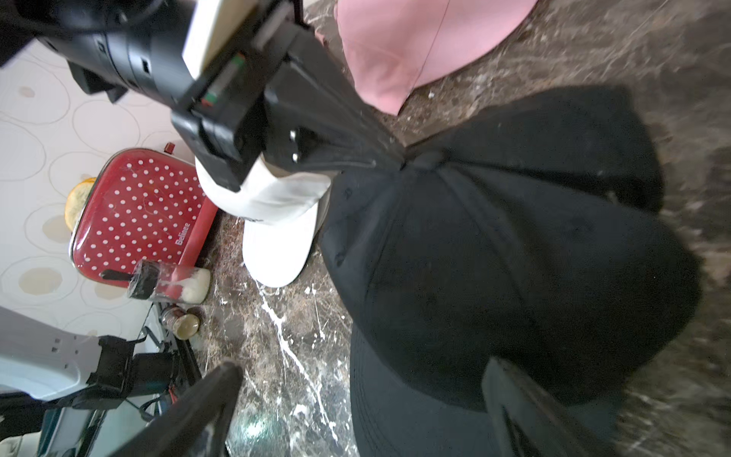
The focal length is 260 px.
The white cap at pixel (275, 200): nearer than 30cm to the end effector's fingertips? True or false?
True.
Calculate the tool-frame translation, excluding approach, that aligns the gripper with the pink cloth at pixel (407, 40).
1.6in right, 5.1in up.
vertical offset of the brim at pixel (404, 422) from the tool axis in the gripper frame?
4.3in down.
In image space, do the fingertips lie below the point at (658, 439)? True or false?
False.
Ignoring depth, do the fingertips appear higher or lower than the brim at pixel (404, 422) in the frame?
Higher.
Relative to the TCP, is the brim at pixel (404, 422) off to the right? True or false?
True.
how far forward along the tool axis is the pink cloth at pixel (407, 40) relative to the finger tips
9.9in.
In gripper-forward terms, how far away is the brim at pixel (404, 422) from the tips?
1.6in.
